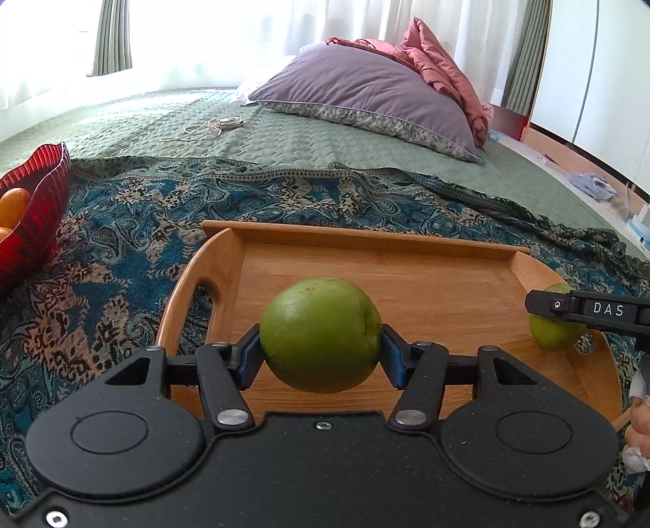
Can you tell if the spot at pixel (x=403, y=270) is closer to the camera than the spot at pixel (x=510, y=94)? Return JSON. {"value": true}
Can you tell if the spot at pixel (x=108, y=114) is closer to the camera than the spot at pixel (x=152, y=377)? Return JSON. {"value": false}
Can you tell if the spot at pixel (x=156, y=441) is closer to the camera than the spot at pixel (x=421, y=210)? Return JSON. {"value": true}
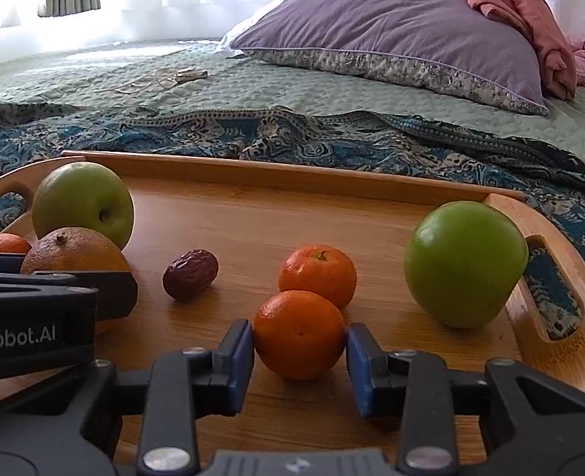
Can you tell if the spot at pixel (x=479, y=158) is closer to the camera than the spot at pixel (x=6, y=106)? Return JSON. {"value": true}
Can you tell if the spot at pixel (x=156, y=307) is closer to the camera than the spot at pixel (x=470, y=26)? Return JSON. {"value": true}
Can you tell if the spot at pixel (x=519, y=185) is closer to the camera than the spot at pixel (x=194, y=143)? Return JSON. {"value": true}
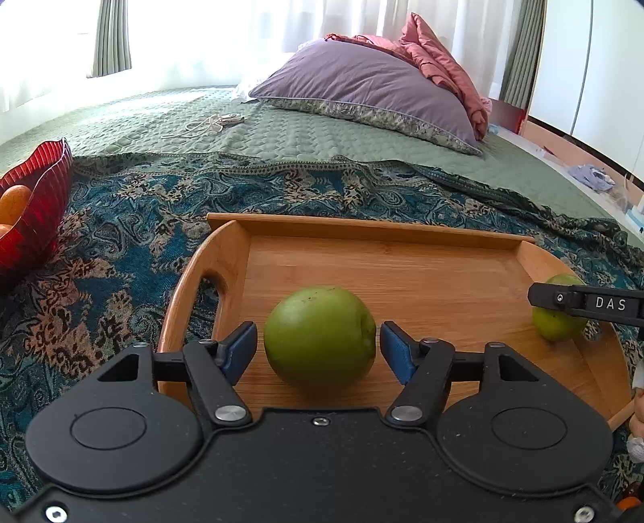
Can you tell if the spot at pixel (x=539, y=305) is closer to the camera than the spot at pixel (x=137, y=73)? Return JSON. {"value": true}
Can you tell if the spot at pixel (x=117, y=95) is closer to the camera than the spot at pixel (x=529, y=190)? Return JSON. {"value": false}
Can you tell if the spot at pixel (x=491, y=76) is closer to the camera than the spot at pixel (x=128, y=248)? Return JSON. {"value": false}
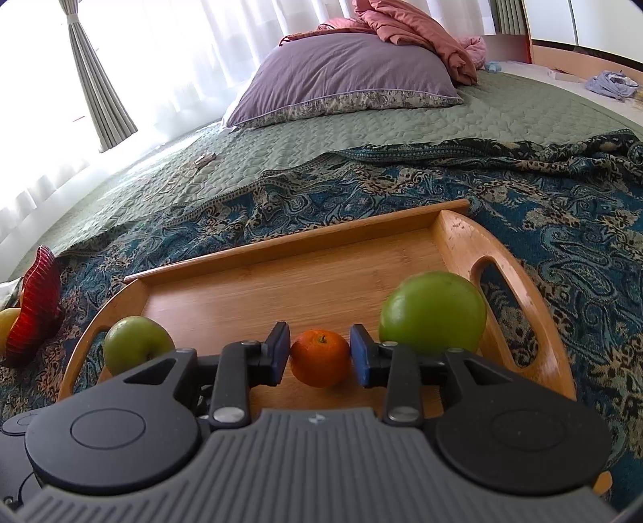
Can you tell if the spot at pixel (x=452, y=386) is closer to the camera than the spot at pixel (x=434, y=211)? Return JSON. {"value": true}
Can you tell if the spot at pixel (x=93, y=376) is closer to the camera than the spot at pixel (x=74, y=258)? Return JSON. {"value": true}
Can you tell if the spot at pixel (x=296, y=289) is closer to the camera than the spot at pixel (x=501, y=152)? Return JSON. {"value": true}
